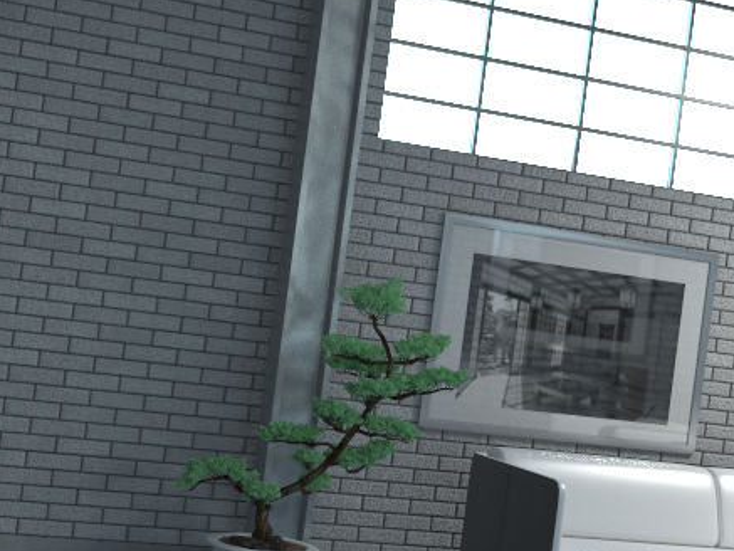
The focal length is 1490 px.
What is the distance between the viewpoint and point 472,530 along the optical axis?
6352 mm

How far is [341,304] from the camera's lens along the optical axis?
22.4 feet

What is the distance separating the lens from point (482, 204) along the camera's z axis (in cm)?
703

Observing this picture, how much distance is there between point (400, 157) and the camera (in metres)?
6.90

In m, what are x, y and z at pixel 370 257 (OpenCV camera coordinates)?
(0.02, -0.08, 6.86)

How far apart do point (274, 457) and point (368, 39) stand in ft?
6.14

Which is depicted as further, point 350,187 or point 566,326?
point 566,326

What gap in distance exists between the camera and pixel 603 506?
637cm

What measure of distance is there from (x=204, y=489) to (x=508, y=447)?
1.37m

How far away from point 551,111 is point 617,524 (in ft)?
7.00

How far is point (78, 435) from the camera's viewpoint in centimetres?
645

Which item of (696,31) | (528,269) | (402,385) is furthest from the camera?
(696,31)

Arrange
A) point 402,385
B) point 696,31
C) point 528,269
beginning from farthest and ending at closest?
point 696,31
point 528,269
point 402,385

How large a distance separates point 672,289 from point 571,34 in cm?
136

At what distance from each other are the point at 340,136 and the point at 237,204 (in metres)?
0.55

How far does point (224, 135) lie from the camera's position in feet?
21.8

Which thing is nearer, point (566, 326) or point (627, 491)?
point (627, 491)

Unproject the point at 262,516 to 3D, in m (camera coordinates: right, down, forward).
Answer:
(-0.40, 0.93, 5.76)

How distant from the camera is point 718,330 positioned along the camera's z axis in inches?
294

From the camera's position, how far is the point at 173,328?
6.57 meters

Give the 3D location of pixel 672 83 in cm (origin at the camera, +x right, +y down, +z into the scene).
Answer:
(156, -98, 757)

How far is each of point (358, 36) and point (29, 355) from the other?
199 centimetres

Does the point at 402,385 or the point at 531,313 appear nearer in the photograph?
the point at 402,385
